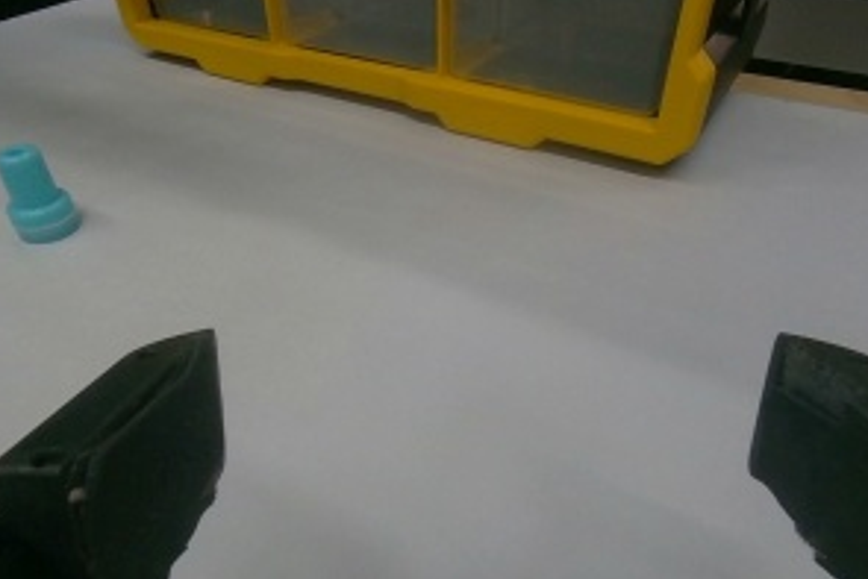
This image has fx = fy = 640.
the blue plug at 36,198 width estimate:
2.5 centimeters
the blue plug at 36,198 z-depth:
26.8 centimeters
